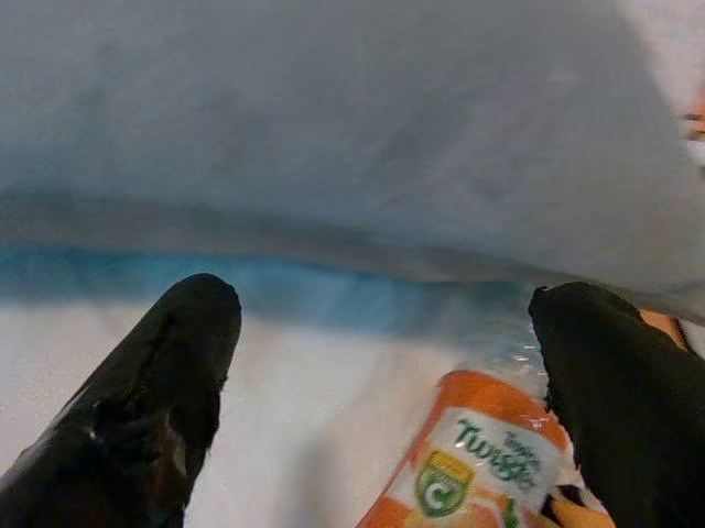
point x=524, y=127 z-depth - 5.3 inches
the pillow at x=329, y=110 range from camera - 5.1 inches
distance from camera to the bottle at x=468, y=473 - 6.1 inches
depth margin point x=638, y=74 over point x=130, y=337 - 3.0 inches
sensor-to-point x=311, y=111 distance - 5.1 inches
